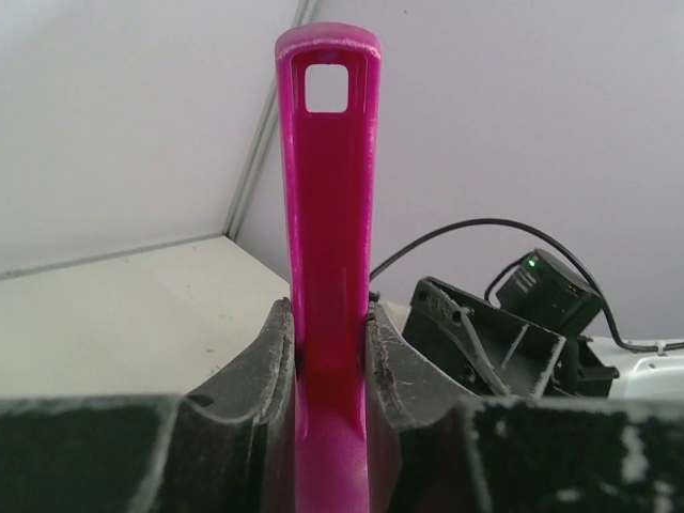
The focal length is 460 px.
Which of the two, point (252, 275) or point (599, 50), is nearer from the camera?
point (599, 50)

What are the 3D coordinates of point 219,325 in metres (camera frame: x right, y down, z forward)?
(-0.202, 0.114, 0.756)

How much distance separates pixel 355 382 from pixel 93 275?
28.68 inches

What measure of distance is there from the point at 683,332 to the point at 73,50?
0.94 m

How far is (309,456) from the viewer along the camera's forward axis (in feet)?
0.45

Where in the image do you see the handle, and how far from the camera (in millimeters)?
(328,214), 112 millimeters

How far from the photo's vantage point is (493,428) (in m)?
0.04

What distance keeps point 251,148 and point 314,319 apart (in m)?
0.91

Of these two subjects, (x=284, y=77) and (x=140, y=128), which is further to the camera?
(x=140, y=128)

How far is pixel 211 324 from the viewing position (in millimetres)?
752

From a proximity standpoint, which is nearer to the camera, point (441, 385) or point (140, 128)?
point (441, 385)

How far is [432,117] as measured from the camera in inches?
31.67

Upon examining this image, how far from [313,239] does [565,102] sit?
725mm

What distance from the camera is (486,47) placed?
2.434 ft

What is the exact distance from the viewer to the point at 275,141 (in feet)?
3.18

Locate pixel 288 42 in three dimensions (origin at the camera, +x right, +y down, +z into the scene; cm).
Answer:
(-1.1, -4.5, 9.6)

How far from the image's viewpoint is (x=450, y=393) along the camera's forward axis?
8.0 centimetres

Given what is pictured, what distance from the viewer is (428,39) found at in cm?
78.3
